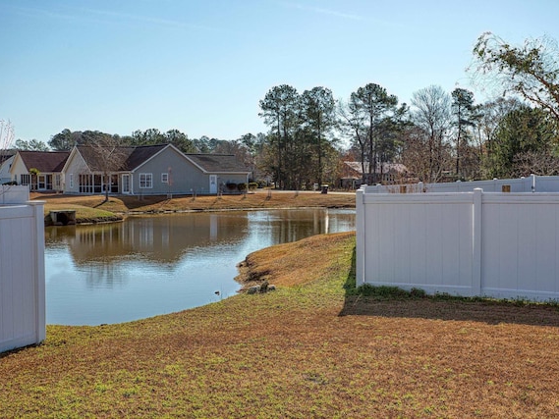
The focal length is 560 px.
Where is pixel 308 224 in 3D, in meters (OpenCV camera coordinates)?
(1.64, 0.82, 31.26)

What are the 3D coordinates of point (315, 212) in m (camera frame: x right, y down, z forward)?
(2.68, 0.22, 41.40)

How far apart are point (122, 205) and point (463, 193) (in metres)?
37.0

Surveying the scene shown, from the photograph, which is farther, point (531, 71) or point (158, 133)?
point (158, 133)

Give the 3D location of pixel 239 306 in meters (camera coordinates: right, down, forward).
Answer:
(-0.62, 1.50, 8.66)

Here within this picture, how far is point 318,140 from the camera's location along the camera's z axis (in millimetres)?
66001

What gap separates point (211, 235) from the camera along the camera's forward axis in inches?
995

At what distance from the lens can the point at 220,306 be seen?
350 inches

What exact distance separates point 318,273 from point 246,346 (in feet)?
18.9

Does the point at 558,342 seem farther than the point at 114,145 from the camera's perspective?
No

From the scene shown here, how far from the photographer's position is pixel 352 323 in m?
6.82

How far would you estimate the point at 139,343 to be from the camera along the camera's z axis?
6333 millimetres

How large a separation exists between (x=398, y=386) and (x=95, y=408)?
2.41 metres

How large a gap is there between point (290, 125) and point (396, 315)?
60.8m

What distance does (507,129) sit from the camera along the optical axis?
25.2 metres

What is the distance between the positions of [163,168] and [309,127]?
2193cm

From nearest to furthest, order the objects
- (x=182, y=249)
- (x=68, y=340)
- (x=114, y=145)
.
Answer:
(x=68, y=340)
(x=182, y=249)
(x=114, y=145)

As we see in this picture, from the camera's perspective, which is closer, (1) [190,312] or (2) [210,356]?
(2) [210,356]

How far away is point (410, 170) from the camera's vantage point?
23.5m

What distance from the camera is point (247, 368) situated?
5.15 metres

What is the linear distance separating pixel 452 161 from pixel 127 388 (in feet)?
133

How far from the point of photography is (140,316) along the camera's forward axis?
1070 cm

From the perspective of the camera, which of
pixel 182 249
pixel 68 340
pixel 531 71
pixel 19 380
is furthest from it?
pixel 182 249
